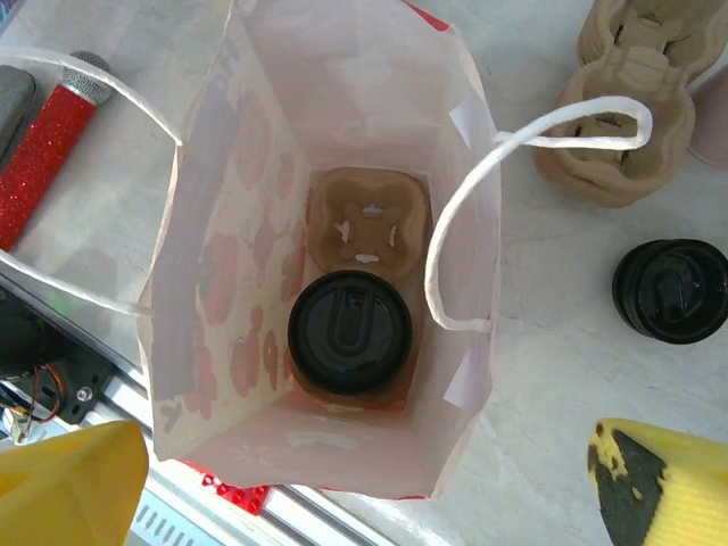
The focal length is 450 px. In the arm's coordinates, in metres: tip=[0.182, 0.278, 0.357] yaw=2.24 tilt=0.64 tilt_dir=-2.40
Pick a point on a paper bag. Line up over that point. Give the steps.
Paper bag: at (320, 85)
Going straight down, the gripper lands at: (381, 383)
Offset right in the picture ≈ -0.034 m
Offset up in the picture ≈ 0.183 m
Picture right, in the arm's axes = (cos(yaw), sin(yaw)) = (cos(2.24), sin(2.24)) = (-0.620, 0.784)
Picture up, in the arm's axes = (-sin(yaw), cos(yaw)) = (-0.784, -0.620)
Move = offset right × picture right + offset up × picture up = -0.034 × (-0.620, 0.784) + 0.183 × (-0.784, -0.620) = (-0.122, -0.140) m
Goal = tip + move = (0.182, 0.278) + (-0.122, -0.140) = (0.060, 0.138) m
Length of the move = √((-0.122)² + (-0.140)²) = 0.186 m
Already lined up (within 0.02 m)? 0.186 ≥ 0.02, so no
